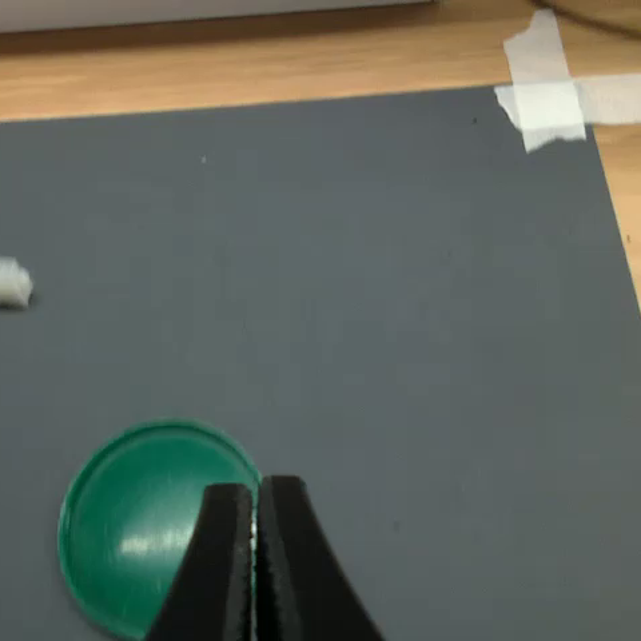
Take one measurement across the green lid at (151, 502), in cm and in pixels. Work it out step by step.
Physical size: about 8.5 cm
Opposite edges: (77, 598), (209, 428)
Size in pixels = sqrt((209 - 77)^2 + (598 - 428)^2) = 215 px
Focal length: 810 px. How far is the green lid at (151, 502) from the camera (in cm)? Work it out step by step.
Distance = focal length * physical size / size in pixels = 810 * 8.5 / 215 = 32.0 cm
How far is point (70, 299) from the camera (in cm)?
39.3
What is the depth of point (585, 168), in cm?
39.0
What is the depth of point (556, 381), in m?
0.34
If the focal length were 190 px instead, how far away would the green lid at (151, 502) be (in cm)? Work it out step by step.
Distance = focal length * physical size / size in pixels = 190 * 8.5 / 215 = 7.5 cm
